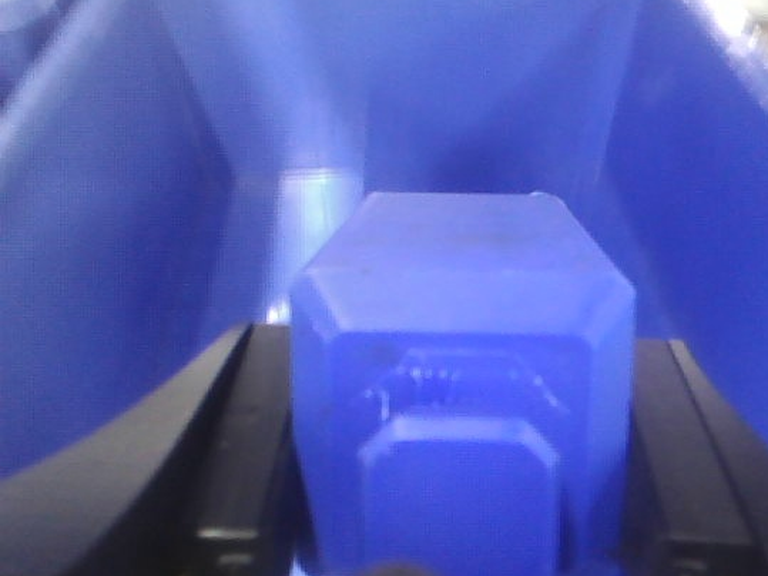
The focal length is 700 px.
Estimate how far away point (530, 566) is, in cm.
8.5
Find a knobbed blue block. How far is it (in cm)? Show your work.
Position in the image: (463, 321)
Edges: (295, 397), (629, 397)
Span in pixels = 629 − 295 = 334 px
Physical span ≈ 4.0 cm
Depth = focal length × physical span / span in pixels = 700 × 4.0 / 334 = 8.4 cm
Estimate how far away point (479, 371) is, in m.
0.080
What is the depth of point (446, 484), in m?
0.082
